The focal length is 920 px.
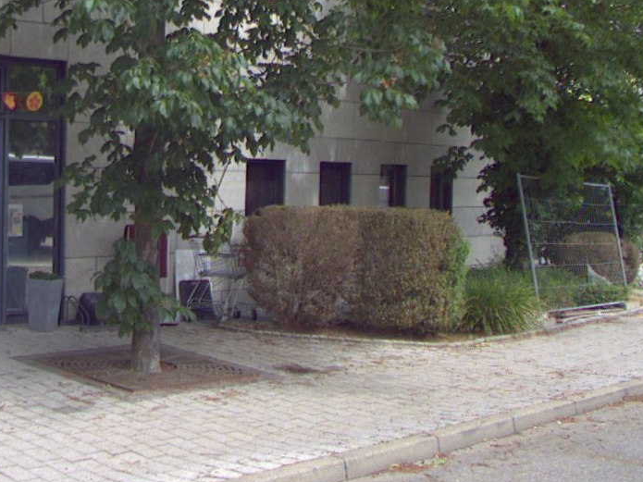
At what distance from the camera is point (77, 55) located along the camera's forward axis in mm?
9983

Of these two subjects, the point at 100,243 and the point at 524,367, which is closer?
the point at 524,367

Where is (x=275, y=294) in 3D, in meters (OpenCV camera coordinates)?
(-0.54, 0.58, 10.69)

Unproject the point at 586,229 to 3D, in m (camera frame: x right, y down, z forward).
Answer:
(4.55, -0.21, 18.08)

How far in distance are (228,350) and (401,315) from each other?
2.29 metres

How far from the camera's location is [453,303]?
11.0m

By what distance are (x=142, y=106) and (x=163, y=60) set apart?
43.0 inches

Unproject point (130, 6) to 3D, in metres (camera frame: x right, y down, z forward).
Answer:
(-1.26, -1.51, 6.02)

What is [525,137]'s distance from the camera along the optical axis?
1372 cm

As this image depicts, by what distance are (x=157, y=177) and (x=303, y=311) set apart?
3.39 m

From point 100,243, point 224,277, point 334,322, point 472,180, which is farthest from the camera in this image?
point 472,180

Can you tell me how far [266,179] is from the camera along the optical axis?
12626 millimetres

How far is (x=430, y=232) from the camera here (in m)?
10.8

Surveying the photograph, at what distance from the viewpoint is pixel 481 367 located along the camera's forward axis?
31.0ft

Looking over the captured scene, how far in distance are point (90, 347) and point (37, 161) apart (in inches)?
91.6

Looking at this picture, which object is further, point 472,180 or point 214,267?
point 472,180

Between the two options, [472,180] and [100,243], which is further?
[472,180]

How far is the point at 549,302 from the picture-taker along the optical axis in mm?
12932

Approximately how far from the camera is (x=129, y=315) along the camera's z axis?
25.4 ft

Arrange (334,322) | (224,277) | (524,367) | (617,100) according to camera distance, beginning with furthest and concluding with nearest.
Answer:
(617,100), (224,277), (334,322), (524,367)

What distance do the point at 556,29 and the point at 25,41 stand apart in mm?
6375

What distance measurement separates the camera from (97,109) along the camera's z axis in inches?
272

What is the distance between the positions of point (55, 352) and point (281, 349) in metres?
2.36
